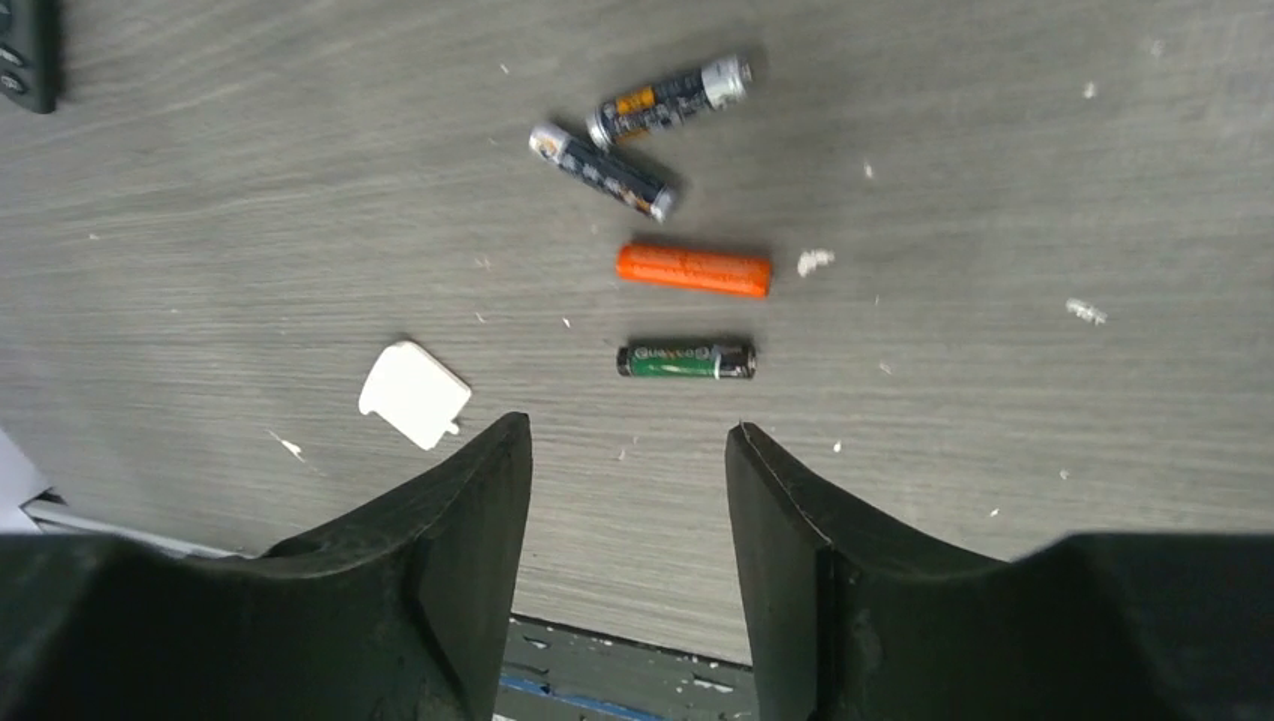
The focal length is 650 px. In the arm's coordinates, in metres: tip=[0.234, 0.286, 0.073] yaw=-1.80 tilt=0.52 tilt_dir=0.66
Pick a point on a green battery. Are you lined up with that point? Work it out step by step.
Green battery: pixel (691, 359)
Spot straight below the gripper: (710, 322)
Error right in the image ~ -0.004 m
Error up in the image ~ -0.010 m
Image right, in the arm's axes = (cos(yaw), sin(yaw)) = (cos(-1.80), sin(-1.80)) = (-0.227, -0.974)
Image up, in the arm's axes = (-sin(yaw), cos(yaw)) = (0.974, -0.227)
Move = error right * image right + error up * image up = -0.004 * (-0.227, -0.974) + (-0.010) * (0.974, -0.227) = (-0.009, 0.006) m
New position = tip + move = (0.234, 0.286) + (-0.009, 0.006) = (0.225, 0.292) m
Length of the move = sqrt((-0.009)**2 + 0.006**2) = 0.011 m
Lined up (within 0.02 m)? 0.011 < 0.02, so yes
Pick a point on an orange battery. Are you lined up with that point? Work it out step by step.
Orange battery: pixel (648, 263)
Spot straight below the gripper: (710, 322)
Error right in the image ~ -0.017 m
Error up in the image ~ 0.020 m
Image right, in the arm's axes = (cos(yaw), sin(yaw)) = (cos(-1.80), sin(-1.80)) = (-0.227, -0.974)
Image up, in the arm's axes = (-sin(yaw), cos(yaw)) = (0.974, -0.227)
Move = error right * image right + error up * image up = -0.017 * (-0.227, -0.974) + 0.020 * (0.974, -0.227) = (0.023, 0.012) m
New position = tip + move = (0.234, 0.286) + (0.023, 0.012) = (0.257, 0.298) m
Length of the move = sqrt(0.023**2 + 0.012**2) = 0.026 m
Lined up (within 0.02 m)? 0.026 >= 0.02, so no
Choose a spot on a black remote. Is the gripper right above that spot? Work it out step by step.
Black remote: pixel (38, 53)
Spot straight below the gripper: (710, 322)
Error right in the image ~ -0.243 m
Error up in the image ~ 0.064 m
Image right, in the arm's axes = (cos(yaw), sin(yaw)) = (cos(-1.80), sin(-1.80)) = (-0.227, -0.974)
Image up, in the arm's axes = (-sin(yaw), cos(yaw)) = (0.974, -0.227)
Move = error right * image right + error up * image up = -0.243 * (-0.227, -0.974) + 0.064 * (0.974, -0.227) = (0.117, 0.222) m
New position = tip + move = (0.234, 0.286) + (0.117, 0.222) = (0.351, 0.508) m
Length of the move = sqrt(0.117**2 + 0.222**2) = 0.251 m
Lined up (within 0.02 m)? 0.251 >= 0.02, so no
